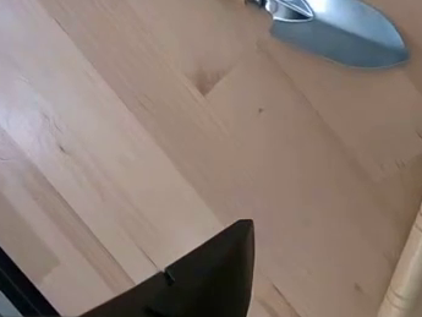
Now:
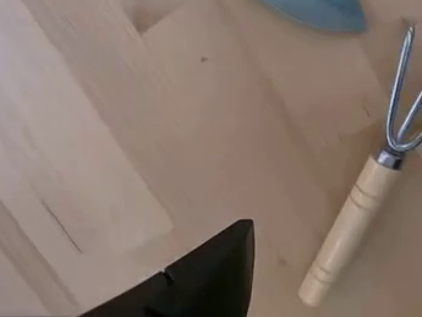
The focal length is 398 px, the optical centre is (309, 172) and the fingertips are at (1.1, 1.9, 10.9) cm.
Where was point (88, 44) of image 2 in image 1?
[162, 111]
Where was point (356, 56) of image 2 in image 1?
[404, 88]
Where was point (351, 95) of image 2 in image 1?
[405, 124]
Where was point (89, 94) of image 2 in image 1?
[168, 154]
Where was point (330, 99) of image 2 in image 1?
[384, 131]
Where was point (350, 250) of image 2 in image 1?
[421, 275]
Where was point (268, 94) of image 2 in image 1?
[324, 135]
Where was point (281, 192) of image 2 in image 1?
[349, 223]
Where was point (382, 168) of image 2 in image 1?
out of view
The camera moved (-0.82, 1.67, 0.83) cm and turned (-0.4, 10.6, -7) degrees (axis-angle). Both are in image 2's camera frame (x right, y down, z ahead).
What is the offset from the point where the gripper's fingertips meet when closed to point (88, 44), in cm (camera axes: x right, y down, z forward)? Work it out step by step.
Match in image 1: (162, 111)
Lens distortion: small
Without the rotation = (162, 111) rotated by (0.4, -10.6, 7) degrees = (81, 79)
Parallax in y = 79 - 44 = 35 px
Pixels from centre = 79 - 172 = -93 px
Depth = (focal length * move down - pixels from centre * move ahead) / parallax = (398 * 1.67 - (-93) * 0.83) / 35 = (664.66 - (-77.19)) / 35 = 741.85 / 35 = 21.2 cm
Right of the camera: about -11.9 cm
Down from the camera: about -6.9 cm
Offset = (right, down, depth) - fingertips = (-11.9, -6.9, 21.2) - (1.1, 1.9, 10.9) = (-13.0, -8.8, 10.3) cm
Is that point where the fingertips would close? no
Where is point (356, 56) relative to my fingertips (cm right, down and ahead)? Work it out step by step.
Match in image 1: (404, 88)
Lens distortion: small
Without the rotation = (404, 88) rotated by (0.4, -10.6, 7) degrees = (338, 95)
Parallax in y = 95 - 56 = 39 px
Pixels from centre = 95 - 172 = -77 px
Depth = (focal length * move down - pixels from centre * move ahead) / parallax = (398 * 1.67 - (-77) * 0.83) / 39 = (664.66 - (-63.91)) / 39 = 728.57 / 39 = 18.7 cm
Right of the camera = (x - centre x) * depth / focal length = (356 - 309) * 18.7 / 398 = 2.2 cm
Down from the camera = (y - centre y) * depth / focal length = (56 - 172) * 18.7 / 398 = -5.5 cm
Offset = (right, down, depth) - fingertips = (2.2, -5.5, 18.7) - (1.1, 1.9, 10.9) = (1.1, -7.4, 7.8) cm
Is that point where the fingertips would close? no
